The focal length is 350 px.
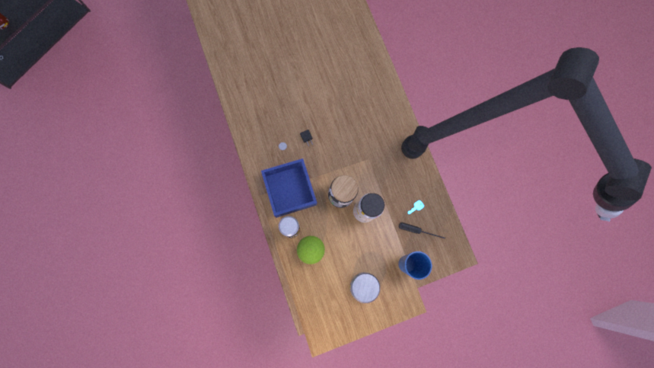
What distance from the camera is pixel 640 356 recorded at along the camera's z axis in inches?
64.68

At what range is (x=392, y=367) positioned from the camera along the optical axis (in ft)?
5.19

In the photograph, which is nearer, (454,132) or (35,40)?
(454,132)

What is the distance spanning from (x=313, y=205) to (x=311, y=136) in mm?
220

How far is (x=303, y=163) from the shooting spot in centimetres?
104.3

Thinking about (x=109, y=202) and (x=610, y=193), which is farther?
(x=109, y=202)

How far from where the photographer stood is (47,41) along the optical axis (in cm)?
178.5

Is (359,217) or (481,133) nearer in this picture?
(359,217)

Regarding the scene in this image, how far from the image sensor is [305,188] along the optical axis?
108.3 centimetres

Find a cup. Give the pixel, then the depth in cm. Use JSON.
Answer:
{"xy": [416, 265], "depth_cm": 104.3}

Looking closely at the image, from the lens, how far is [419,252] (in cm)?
95.1

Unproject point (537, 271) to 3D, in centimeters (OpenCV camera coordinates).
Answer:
(102.5, 42.6, 169.6)

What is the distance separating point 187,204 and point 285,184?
80.3 cm

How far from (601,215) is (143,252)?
1698 mm

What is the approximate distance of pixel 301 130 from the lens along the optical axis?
44.19 inches

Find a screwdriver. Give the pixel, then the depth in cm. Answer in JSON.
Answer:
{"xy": [414, 229], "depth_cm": 105.8}

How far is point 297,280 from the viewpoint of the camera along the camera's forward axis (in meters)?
1.03

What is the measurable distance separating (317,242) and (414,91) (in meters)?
1.18

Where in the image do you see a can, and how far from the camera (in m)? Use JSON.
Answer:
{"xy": [365, 287], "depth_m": 1.004}

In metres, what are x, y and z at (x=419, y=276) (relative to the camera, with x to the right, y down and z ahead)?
(0.254, 0.254, 0.966)
